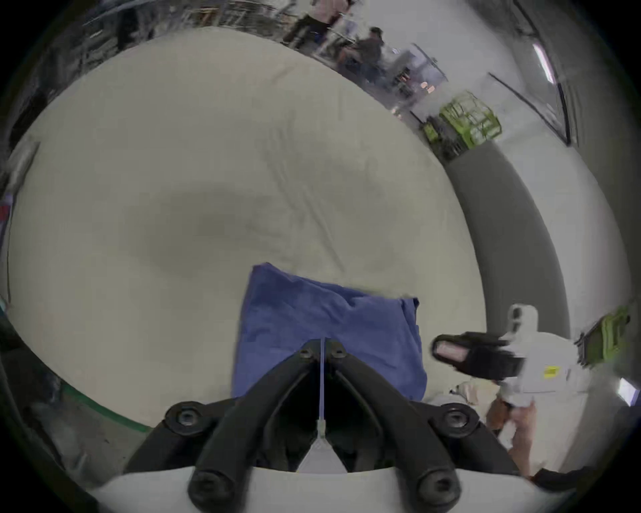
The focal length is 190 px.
- How far into the scene is the spot at [281, 92], counting from the camera? Tell me briefly.
- Maybe 37.5 cm.
- Distance of the spot at [303, 267] relative to the spot at [454, 246]? Tell me briefly.
- Close to 70.7 cm.
- Can you tell how far the spot at [262, 178] is from the camera? Tell me briefly.
- I'd estimate 26.2 cm.
